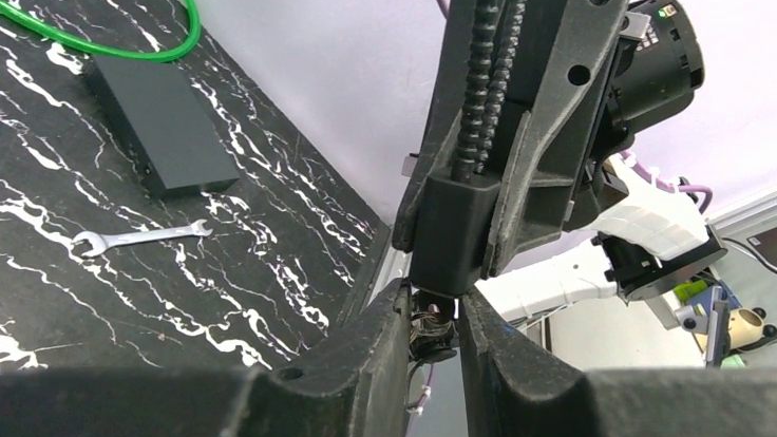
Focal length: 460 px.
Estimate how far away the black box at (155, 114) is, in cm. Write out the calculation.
Actual size ≈ 16.6 cm
Opposite edges: (123, 58), (200, 192)
Size in the image = √((200 − 123)² + (192 − 58)²) = 155 px
Distance = focal length × actual size / size in the image = 460 × 16.6 / 155 = 49.3 cm
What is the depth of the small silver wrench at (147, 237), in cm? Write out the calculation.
Actual size ≈ 11.7 cm
Opposite edges: (90, 244), (211, 231)
Size in the image = √((211 − 90)² + (244 − 231)²) = 122 px
Distance = focal length × actual size / size in the image = 460 × 11.7 / 122 = 44.1 cm
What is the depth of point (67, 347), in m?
0.35
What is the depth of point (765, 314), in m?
2.80
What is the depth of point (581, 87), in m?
0.16
